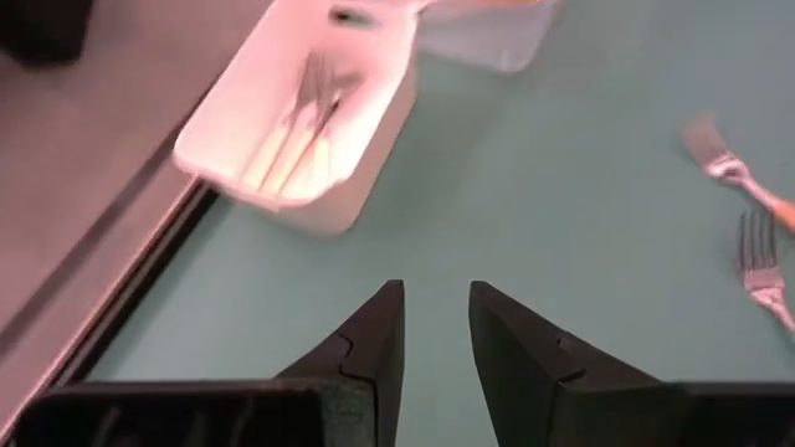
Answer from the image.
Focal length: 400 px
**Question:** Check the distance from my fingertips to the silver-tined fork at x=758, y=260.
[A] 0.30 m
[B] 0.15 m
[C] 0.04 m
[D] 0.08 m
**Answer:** [A]

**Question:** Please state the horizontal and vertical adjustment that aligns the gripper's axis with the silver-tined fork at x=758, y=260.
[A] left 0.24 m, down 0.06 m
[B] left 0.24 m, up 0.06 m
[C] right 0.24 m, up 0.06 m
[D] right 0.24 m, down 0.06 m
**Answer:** [D]

